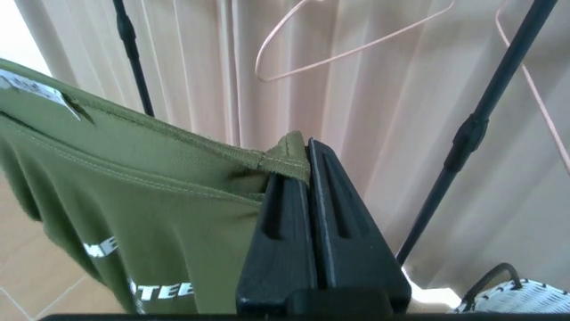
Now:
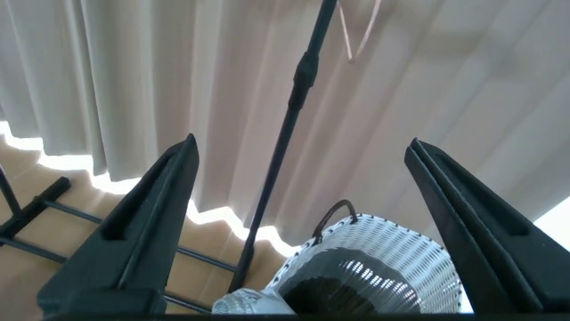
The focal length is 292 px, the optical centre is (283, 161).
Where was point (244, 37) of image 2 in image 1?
[381, 82]
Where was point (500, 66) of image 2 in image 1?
out of view
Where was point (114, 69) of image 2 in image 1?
[257, 115]
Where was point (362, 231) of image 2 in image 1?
[527, 299]
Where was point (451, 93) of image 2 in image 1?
out of view
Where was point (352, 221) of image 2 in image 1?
[514, 287]
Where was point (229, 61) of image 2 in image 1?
[364, 105]
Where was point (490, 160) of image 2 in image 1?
out of view
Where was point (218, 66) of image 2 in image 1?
[353, 109]
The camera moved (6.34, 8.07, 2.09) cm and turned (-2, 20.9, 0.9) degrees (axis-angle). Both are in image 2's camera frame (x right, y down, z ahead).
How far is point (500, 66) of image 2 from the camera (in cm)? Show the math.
In image 1: out of view, so can't triangulate
Depth by eye ≈ 67.0 cm
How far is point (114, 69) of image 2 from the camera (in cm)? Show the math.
In image 1: (257, 115)
Lens distortion: small
Corrected for the turn = (257, 115) rotated by (2, -20.9, -0.9) degrees = (139, 100)
Disparity in y = 100 - 69 = 31 px
Pixels from centre = 100 - 161 = -61 px
Depth = (focal length * move down - pixels from centre * move ahead) / disparity = (292 * 8.07 - (-61) * 2.09) / 31 = (2356.44 - (-127.49)) / 31 = 2483.93 / 31 = 80.1 cm
